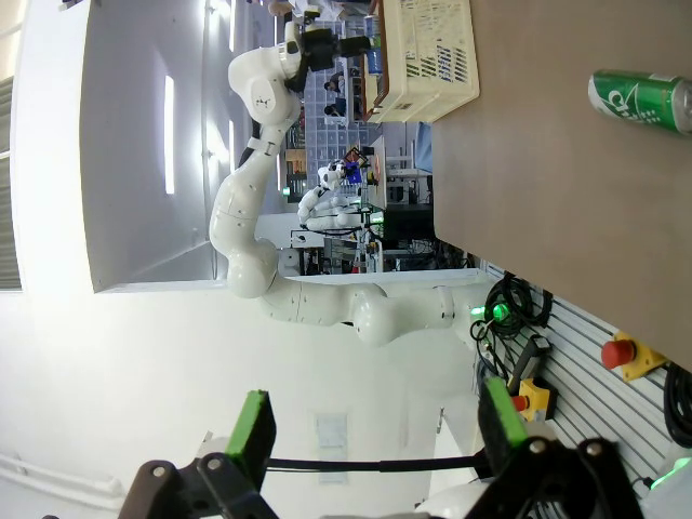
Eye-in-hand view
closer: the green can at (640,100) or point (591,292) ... The green can at (640,100).
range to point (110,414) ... 2.06 m.
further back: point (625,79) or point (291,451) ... Point (291,451).
